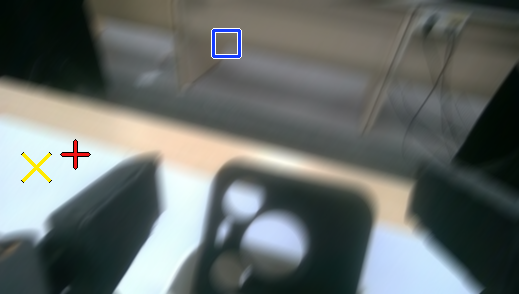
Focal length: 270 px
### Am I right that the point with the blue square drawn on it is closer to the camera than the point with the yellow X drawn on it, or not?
no

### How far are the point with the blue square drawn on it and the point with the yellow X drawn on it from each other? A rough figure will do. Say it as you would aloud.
one thousand three hundred seventy-five millimetres

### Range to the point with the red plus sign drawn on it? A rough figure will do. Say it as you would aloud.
three hundred sixteen millimetres

